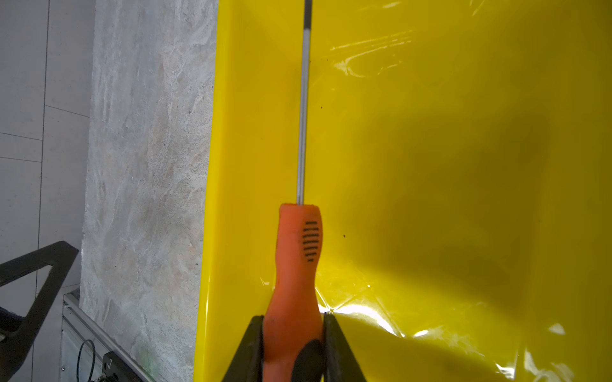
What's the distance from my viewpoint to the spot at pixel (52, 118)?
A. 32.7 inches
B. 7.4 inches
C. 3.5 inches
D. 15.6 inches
D
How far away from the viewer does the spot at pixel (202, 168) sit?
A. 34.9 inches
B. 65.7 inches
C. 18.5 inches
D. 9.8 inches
D
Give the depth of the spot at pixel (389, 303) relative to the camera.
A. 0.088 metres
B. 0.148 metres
B
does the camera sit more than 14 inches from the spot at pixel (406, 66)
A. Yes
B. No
B
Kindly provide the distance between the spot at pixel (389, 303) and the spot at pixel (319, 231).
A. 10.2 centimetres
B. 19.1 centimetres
A
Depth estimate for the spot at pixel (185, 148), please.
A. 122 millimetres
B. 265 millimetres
B
